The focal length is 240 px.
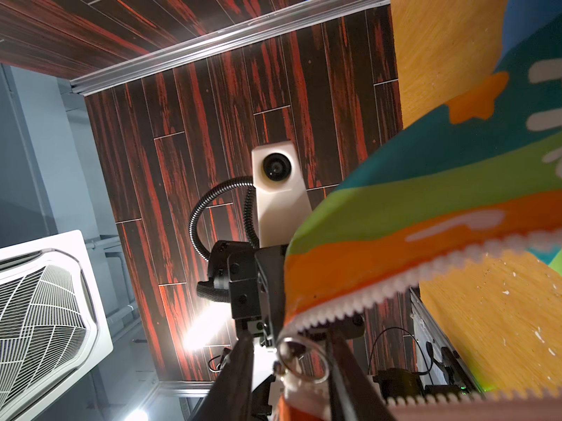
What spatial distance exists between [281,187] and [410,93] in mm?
453

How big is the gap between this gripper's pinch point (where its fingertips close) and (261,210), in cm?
10.9

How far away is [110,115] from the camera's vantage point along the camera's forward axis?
0.792 metres

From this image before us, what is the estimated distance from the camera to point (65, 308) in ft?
5.655

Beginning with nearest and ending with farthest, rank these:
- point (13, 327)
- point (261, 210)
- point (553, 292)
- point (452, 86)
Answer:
point (261, 210) → point (553, 292) → point (452, 86) → point (13, 327)

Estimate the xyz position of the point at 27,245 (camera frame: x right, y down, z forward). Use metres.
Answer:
(-1.654, 0.214, 1.579)

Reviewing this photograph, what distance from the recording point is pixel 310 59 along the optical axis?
639 millimetres

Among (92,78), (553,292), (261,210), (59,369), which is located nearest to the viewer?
(261,210)

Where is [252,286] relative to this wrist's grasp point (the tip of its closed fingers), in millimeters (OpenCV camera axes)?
(-23, 4, 84)

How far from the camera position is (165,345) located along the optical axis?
2.913ft

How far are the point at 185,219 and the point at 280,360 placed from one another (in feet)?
2.527

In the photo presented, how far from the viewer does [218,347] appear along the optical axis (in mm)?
840

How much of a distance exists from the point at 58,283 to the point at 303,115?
207.3 centimetres

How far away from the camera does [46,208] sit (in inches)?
78.79

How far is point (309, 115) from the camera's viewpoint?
0.661 metres

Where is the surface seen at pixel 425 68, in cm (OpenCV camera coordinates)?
(24.8, -22.8, 39.5)

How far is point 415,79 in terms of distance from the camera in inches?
17.39

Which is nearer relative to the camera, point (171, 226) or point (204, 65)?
point (204, 65)

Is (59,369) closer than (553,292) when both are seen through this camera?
No

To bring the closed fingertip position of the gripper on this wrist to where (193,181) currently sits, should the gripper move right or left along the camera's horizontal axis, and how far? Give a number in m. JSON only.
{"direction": "left", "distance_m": 0.282}

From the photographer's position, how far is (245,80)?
0.682 m

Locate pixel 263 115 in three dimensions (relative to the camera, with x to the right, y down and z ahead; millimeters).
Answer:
(-48, -261, 686)

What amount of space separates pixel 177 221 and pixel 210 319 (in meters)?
0.338

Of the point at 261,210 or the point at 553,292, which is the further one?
the point at 553,292

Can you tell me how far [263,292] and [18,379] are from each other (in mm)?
2226

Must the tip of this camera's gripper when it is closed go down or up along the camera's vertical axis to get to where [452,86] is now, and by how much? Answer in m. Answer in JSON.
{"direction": "up", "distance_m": 0.213}

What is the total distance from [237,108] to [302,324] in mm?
705
